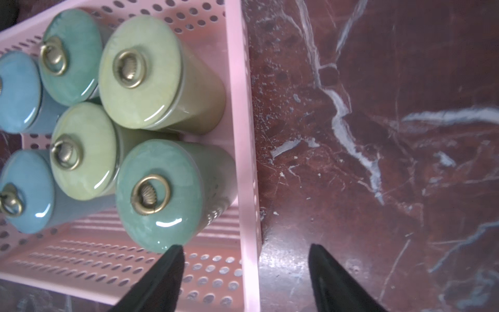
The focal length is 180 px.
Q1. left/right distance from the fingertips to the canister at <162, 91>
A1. Roughly 6 centimetres left.

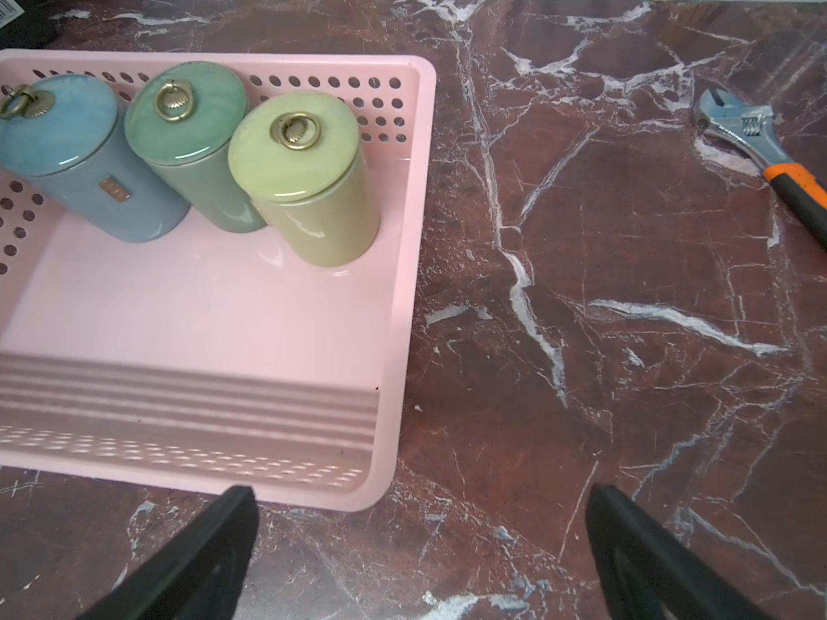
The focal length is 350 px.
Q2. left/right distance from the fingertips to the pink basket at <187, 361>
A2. Roughly 17 centimetres left.

